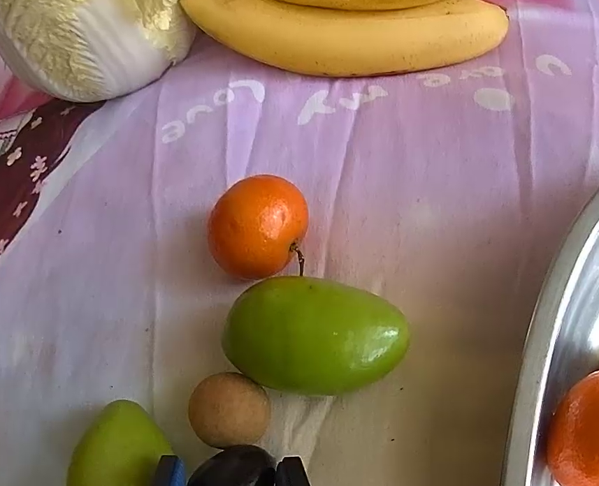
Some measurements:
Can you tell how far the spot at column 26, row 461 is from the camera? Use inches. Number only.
5.2

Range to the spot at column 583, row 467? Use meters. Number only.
0.083

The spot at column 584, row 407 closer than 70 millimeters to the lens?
nope

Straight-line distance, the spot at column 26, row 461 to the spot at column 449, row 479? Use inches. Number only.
6.4

